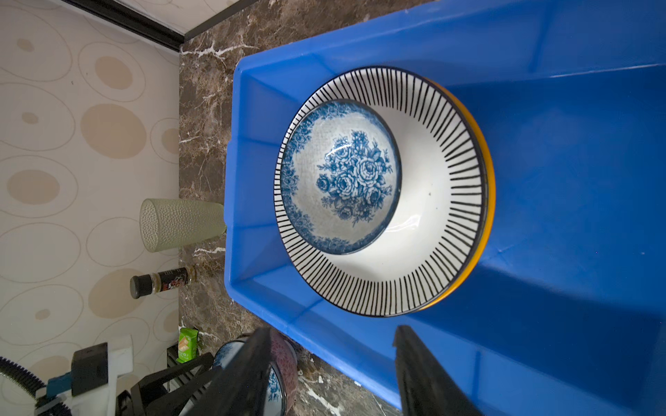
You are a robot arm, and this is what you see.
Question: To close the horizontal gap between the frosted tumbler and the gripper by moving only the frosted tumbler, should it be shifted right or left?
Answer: right

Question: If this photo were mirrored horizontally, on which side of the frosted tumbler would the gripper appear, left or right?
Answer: left

